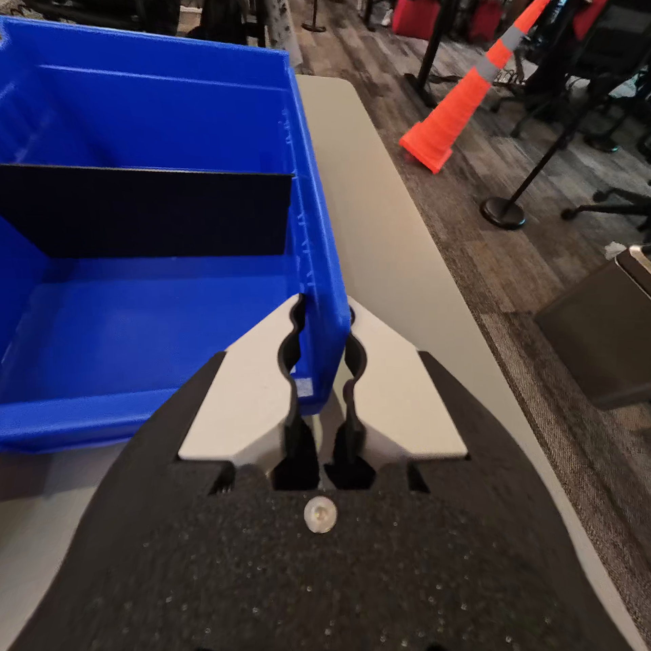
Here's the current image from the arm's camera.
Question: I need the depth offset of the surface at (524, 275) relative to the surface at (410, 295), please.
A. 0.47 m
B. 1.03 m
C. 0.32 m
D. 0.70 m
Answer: B.

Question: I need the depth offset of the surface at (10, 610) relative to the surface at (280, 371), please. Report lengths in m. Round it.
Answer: 0.04 m

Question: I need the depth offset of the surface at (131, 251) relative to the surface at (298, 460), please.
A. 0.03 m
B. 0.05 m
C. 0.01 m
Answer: B.

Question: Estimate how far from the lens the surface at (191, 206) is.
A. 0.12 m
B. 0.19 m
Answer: B.

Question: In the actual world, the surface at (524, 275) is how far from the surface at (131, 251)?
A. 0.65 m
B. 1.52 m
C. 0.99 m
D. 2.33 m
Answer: B.

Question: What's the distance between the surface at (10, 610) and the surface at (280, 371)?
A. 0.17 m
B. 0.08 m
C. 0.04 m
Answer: A.

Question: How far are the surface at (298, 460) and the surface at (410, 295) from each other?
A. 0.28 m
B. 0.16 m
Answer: B.

